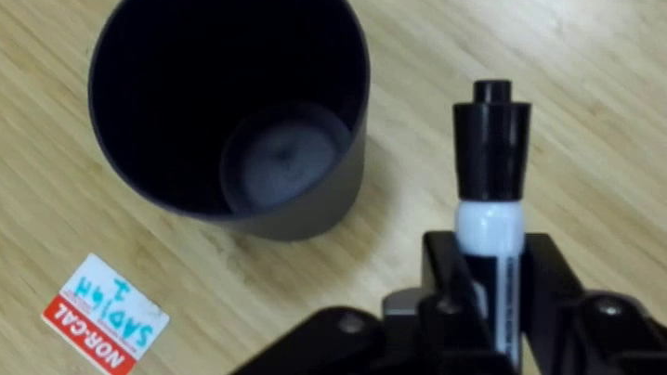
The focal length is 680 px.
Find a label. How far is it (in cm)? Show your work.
Pixel: (103, 314)
Endpoints: (65, 284), (145, 352)
Apparent size = √((145 - 65)² + (352 - 284)²) = 105 px
True size ≈ 5.1 cm
Depth = focal length × true size / apparent size = 680 × 5.1 / 105 = 33.0 cm
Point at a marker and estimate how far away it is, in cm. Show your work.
Pixel: (491, 119)
Endpoints: (455, 221), (523, 224)
Apparent size = √((523 - 455)² + (224 - 221)²) = 68 px
True size ≈ 1.6 cm
Depth = focal length × true size / apparent size = 680 × 1.6 / 68 = 16.0 cm
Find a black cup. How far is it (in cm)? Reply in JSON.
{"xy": [231, 58], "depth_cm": 27.1}
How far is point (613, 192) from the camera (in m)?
0.309
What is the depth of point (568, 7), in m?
0.324
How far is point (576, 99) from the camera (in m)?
0.317
